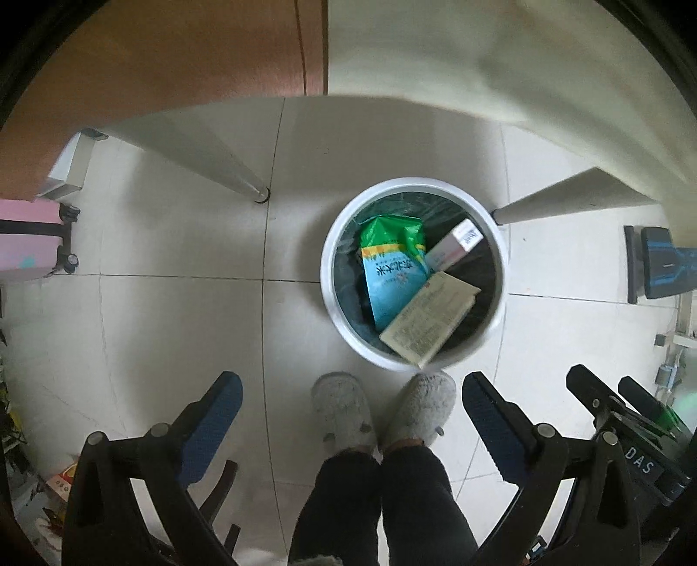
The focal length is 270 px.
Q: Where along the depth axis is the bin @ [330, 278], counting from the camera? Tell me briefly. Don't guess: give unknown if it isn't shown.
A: It's about 35.7 centimetres away.
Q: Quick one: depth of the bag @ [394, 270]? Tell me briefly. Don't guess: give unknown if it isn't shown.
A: Roughly 39.6 centimetres.
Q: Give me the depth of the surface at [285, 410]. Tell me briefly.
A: That's 61.5 centimetres.
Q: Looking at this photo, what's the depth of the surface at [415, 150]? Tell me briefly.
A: That's 57.8 centimetres.
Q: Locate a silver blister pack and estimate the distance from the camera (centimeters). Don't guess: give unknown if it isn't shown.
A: unknown
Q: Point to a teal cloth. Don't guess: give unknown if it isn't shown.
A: unknown
